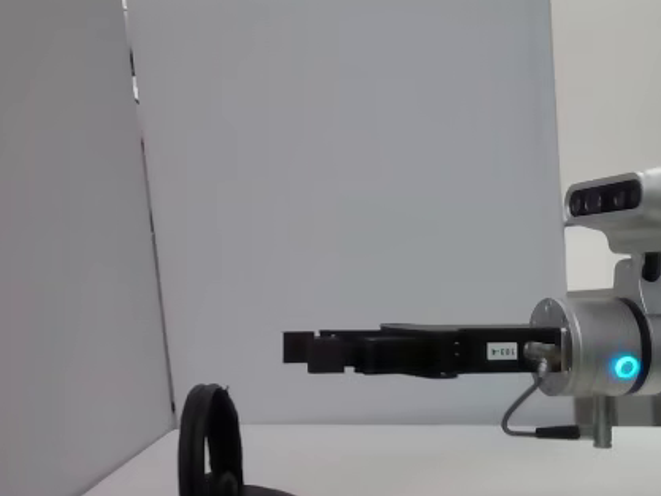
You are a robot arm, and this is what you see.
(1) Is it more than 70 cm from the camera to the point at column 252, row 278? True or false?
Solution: True
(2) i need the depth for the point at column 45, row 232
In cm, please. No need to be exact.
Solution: 80 cm
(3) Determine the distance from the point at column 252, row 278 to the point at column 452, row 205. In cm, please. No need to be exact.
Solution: 21 cm
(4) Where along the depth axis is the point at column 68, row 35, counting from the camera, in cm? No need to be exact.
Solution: 85 cm
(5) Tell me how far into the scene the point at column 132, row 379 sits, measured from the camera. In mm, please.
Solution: 918 mm
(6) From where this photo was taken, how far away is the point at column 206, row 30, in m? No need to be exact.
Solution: 0.92 m
